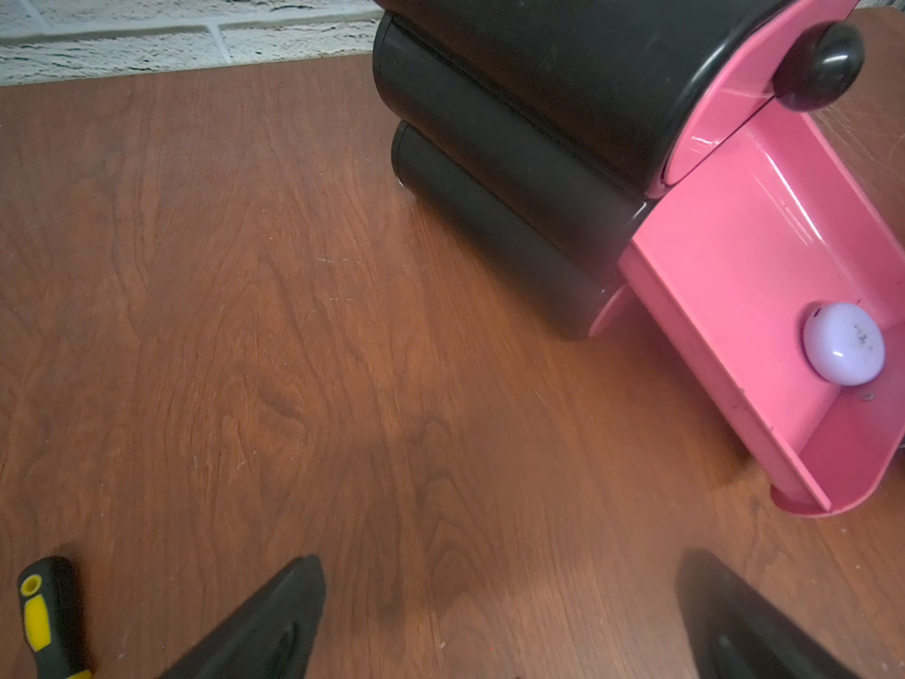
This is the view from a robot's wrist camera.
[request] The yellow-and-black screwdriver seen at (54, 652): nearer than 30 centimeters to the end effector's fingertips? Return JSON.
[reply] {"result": true}
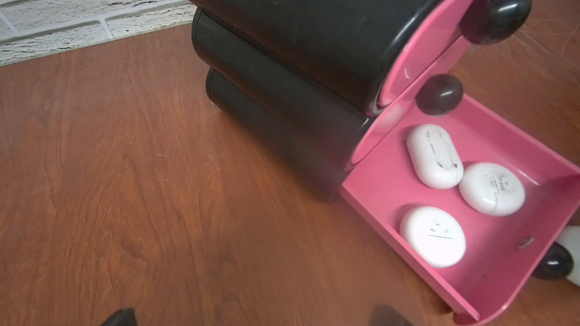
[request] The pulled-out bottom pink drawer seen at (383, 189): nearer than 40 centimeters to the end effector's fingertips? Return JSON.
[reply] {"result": true}
